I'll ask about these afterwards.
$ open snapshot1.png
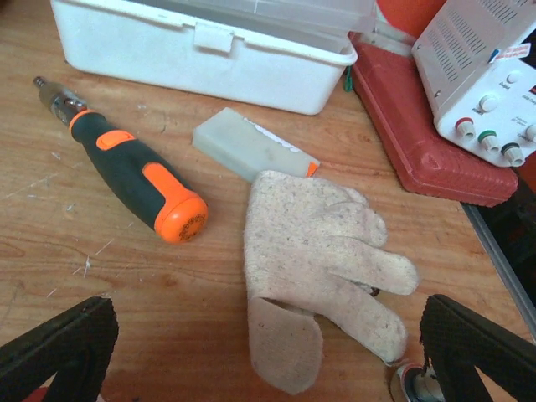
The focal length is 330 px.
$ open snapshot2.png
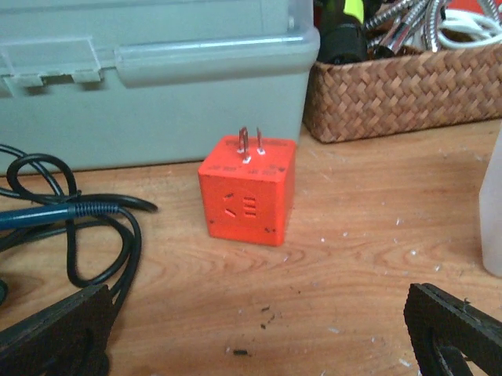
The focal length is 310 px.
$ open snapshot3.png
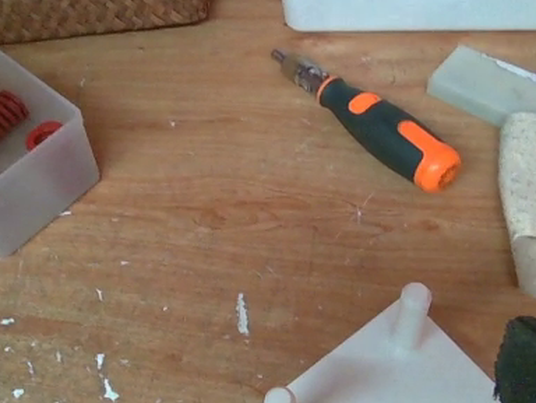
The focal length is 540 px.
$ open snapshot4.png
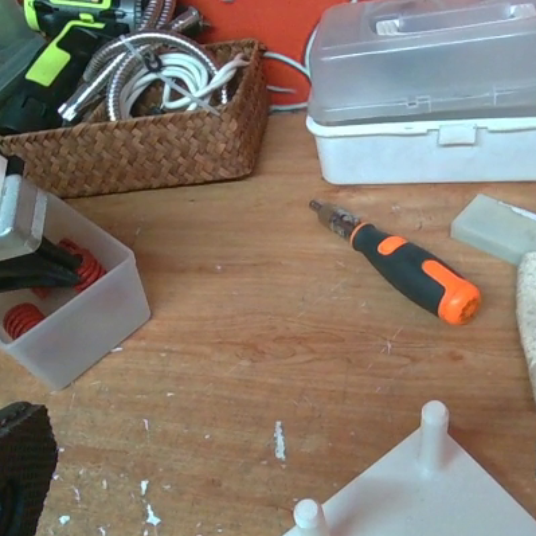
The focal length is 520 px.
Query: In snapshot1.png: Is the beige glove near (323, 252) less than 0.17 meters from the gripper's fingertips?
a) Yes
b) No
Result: a
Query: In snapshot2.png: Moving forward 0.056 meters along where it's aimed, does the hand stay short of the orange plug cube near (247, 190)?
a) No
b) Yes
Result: b
